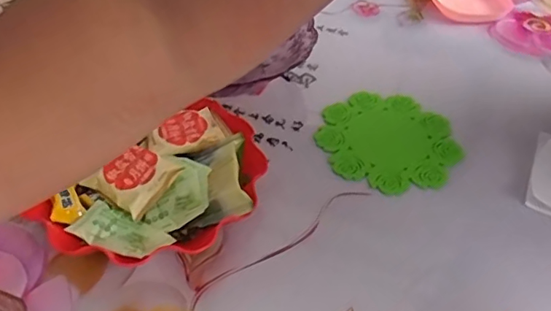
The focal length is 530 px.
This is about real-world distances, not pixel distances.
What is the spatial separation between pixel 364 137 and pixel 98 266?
13.23 inches

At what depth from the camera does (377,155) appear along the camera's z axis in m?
0.625

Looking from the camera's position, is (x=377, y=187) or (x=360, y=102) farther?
(x=360, y=102)

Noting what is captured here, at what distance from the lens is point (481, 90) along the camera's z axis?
1.085m

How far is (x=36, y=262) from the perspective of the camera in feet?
1.571

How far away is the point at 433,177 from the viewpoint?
60.3cm

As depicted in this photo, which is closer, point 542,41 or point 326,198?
point 326,198

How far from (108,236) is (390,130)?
1.177ft

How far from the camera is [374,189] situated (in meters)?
0.589

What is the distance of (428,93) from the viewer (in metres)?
1.053

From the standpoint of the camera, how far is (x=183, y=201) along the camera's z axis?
0.504 meters

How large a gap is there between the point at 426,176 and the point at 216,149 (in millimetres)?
243

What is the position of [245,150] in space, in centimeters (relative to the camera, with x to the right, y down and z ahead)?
(-3.0, -0.6, 54.0)

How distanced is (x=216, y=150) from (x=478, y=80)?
72.9 cm

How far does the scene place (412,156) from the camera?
62.4 centimetres

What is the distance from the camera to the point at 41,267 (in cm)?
48.2

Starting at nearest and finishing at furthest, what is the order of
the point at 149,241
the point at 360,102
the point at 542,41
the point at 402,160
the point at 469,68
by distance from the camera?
the point at 149,241, the point at 402,160, the point at 360,102, the point at 542,41, the point at 469,68

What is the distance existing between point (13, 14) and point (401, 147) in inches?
18.81

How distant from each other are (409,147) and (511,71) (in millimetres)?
571

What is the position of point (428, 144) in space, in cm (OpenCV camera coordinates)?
(18.7, -1.4, 64.3)

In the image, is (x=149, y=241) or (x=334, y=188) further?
(x=334, y=188)

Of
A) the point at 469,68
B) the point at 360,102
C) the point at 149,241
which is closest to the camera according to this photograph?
the point at 149,241

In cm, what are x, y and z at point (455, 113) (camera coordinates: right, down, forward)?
(37.0, -8.6, 108.6)
